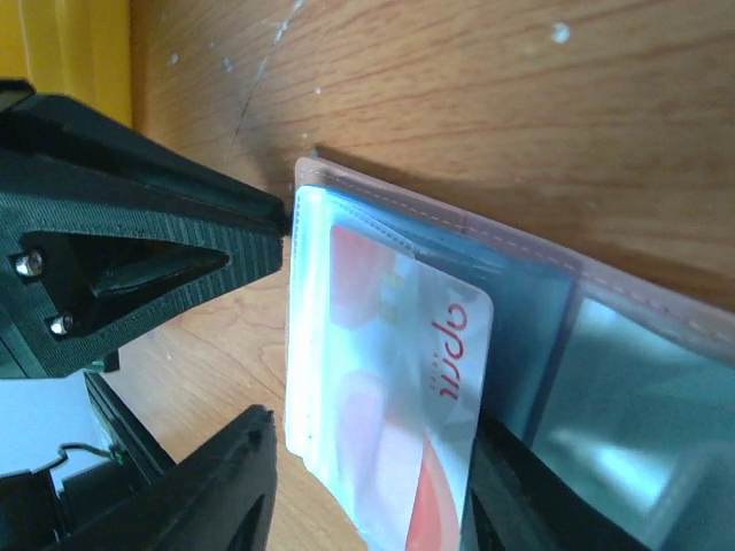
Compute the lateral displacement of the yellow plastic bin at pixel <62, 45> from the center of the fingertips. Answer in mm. That's 133 millimeters left.
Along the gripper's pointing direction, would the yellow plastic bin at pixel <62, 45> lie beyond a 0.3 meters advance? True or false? False.
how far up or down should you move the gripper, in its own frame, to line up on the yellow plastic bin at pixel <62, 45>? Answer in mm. It's 71 millimeters up.
